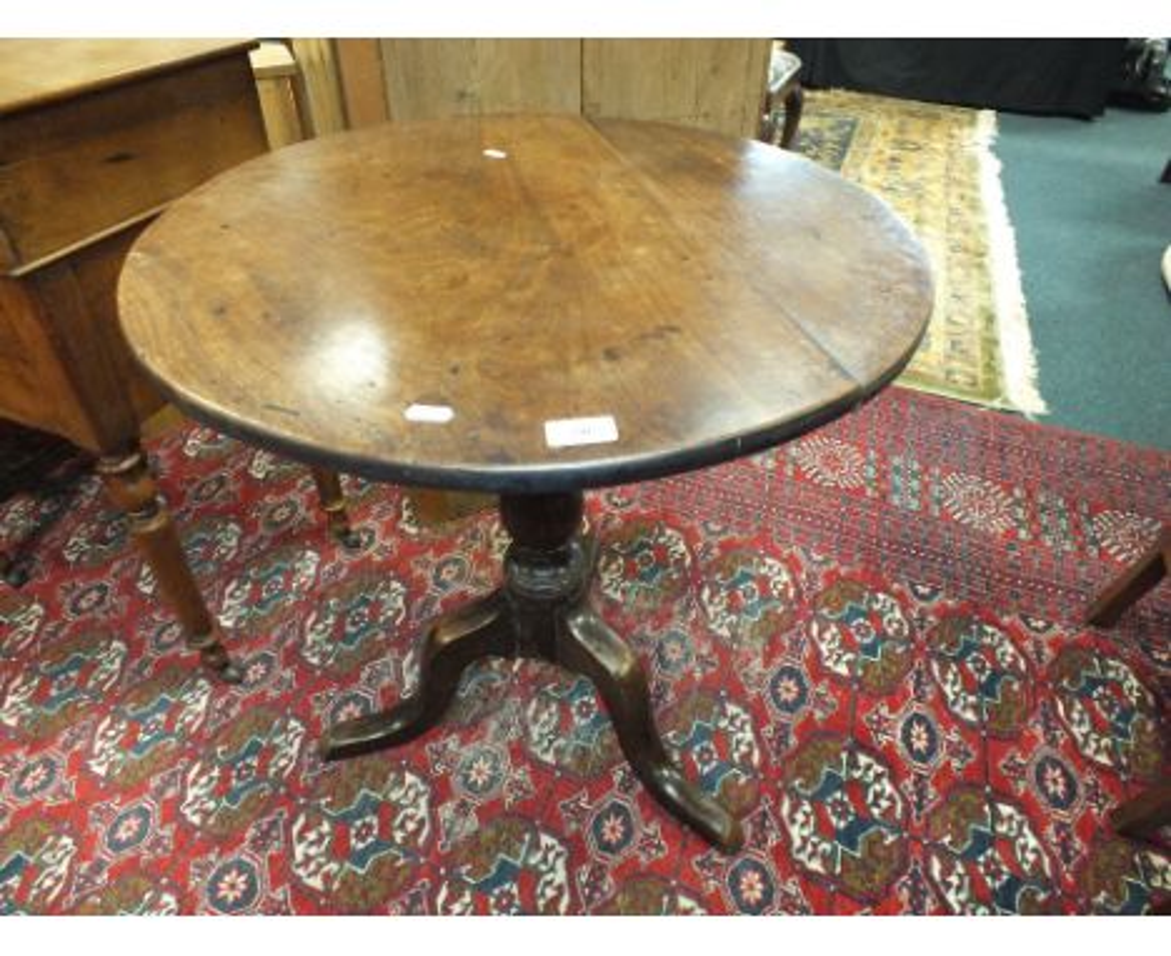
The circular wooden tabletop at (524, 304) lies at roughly 92 centimetres from the camera.
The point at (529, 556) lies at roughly 121 centimetres from the camera.
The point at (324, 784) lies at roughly 133 centimetres from the camera.
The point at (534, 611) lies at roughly 124 centimetres from the camera.
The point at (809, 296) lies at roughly 92 centimetres from the camera.
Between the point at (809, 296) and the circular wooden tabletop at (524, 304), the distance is 28 centimetres.
